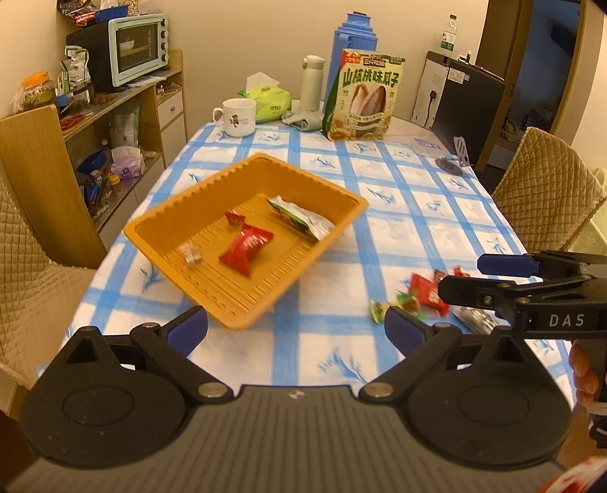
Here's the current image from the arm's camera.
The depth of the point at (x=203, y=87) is 126.5 centimeters.
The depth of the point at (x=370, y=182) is 56.1 centimeters.
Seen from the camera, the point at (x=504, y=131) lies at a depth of 240.0 centimeters.
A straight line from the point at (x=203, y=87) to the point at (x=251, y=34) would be 37.8 centimeters long.
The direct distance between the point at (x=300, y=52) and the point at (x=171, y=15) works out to 68.9 centimeters.
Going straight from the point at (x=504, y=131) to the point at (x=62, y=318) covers 382.2 centimeters.
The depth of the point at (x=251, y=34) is 106.8 centimeters.
